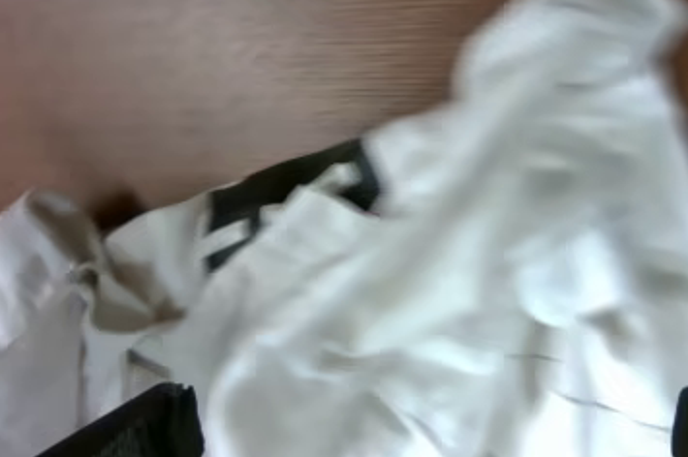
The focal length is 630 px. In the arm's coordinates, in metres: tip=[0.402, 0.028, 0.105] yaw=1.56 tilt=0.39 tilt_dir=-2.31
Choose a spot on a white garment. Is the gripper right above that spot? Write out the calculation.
White garment: at (462, 345)
Spot straight below the gripper: (528, 257)
Gap right in the image ~ -0.020 m
Gap up in the image ~ -0.030 m
Image right, in the arm's axes = (cos(yaw), sin(yaw)) = (cos(1.56), sin(1.56)) = (0.011, 1.000)
Image up, in the arm's axes = (-sin(yaw), cos(yaw)) = (-1.000, 0.011)
Move = gap right * image right + gap up * image up = -0.020 * (0.011, 1.000) + (-0.030) * (-1.000, 0.011) = (0.030, -0.020) m
Goal = tip + move = (0.402, 0.028) + (0.030, -0.020) = (0.432, 0.008) m
Distance to move = sqrt(0.030**2 + (-0.020)**2) = 0.036 m
Lined up (within 0.02 m)? 0.036 >= 0.02, so no
